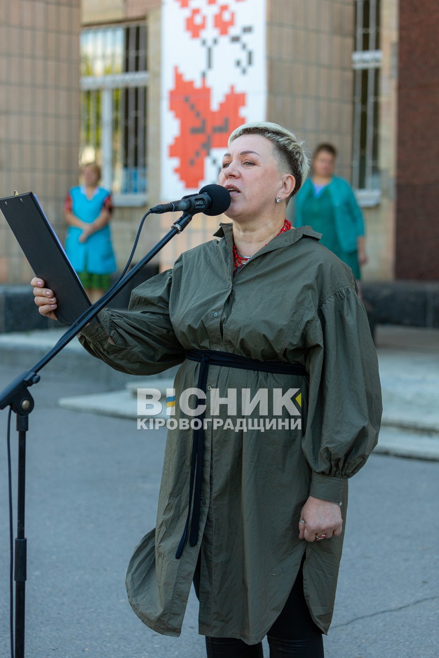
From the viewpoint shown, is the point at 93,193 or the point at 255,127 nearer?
the point at 255,127

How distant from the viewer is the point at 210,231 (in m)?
15.0

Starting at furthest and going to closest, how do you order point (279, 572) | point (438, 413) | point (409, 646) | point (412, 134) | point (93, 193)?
point (412, 134) > point (93, 193) > point (438, 413) > point (409, 646) > point (279, 572)

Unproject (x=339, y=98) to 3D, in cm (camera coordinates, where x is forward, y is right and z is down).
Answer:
(1560, 107, -205)

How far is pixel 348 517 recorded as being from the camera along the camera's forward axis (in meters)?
9.56

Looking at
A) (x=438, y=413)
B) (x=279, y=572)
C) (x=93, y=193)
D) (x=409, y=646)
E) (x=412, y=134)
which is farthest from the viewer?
(x=412, y=134)

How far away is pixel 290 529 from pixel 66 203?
14746mm

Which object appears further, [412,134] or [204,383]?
[412,134]

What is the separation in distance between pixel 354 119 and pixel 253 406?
20617 millimetres

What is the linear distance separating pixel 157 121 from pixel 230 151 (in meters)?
21.1

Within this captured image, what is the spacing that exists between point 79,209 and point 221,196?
14.0 meters

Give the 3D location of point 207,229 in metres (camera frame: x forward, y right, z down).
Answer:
(15.04, -0.10, -0.85)

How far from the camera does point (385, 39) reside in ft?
80.1

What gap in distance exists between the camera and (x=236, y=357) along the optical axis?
16.5 feet

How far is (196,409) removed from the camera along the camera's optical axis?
508 centimetres

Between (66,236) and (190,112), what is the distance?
5.03m

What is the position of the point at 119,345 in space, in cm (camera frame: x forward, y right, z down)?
(523, -30, 5)

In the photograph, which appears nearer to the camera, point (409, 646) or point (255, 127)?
point (255, 127)

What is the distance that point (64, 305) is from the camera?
4.89 meters

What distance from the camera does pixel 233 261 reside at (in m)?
5.17

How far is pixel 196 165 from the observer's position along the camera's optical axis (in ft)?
49.7

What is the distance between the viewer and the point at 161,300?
5383mm

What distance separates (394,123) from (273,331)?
19.8m
